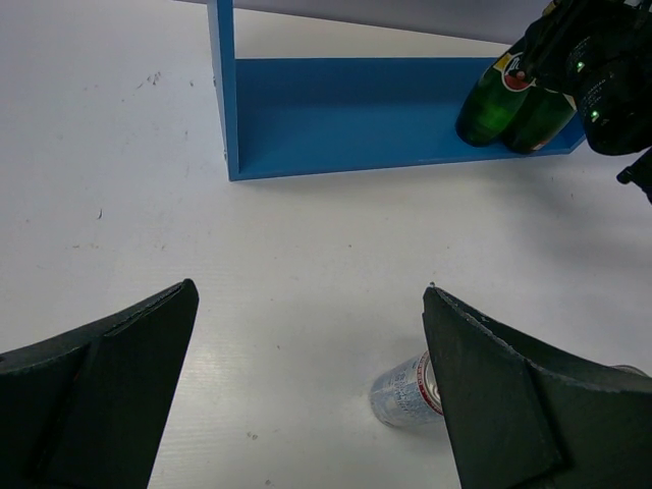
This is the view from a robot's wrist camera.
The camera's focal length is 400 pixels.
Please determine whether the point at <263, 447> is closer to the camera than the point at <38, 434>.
no

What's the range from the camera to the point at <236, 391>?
37.5 centimeters

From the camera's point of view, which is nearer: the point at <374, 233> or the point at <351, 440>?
the point at <351, 440>

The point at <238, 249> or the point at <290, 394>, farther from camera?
the point at <238, 249>

